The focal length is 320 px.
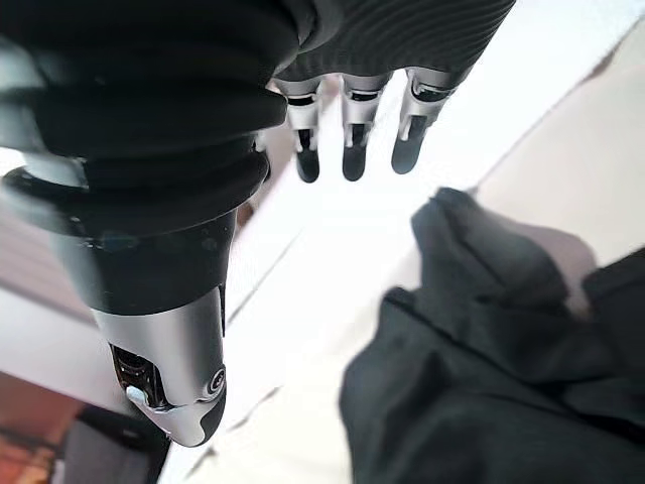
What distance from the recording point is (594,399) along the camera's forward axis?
0.176 metres

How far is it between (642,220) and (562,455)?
0.494 feet

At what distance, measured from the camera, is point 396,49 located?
85 mm

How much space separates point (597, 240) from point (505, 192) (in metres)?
0.097

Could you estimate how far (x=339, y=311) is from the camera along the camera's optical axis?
0.410m

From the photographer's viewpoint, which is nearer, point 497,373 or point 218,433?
point 497,373

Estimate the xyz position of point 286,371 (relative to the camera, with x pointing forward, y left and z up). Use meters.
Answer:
(0.443, 0.029, -0.161)

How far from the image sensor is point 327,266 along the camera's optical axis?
0.504 meters

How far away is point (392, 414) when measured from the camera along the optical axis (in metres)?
0.249

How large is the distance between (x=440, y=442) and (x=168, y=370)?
0.211 metres

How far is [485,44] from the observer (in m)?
0.090

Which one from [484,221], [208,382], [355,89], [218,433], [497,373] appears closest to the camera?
[208,382]

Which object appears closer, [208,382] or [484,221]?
[208,382]

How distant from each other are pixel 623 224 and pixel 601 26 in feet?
0.787

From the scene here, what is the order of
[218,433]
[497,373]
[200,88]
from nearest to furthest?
[200,88] < [497,373] < [218,433]

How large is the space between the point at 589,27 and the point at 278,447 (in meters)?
0.556

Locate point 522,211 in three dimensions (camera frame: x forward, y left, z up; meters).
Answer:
(0.270, -0.183, 0.038)

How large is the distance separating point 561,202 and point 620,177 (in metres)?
0.036

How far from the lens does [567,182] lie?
9.86 inches

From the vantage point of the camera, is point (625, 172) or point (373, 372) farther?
point (373, 372)

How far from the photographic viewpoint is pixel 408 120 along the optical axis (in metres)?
0.144

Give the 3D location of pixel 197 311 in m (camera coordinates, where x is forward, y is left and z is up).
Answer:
(0.071, 0.025, -0.012)

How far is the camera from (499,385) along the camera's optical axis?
21.2cm
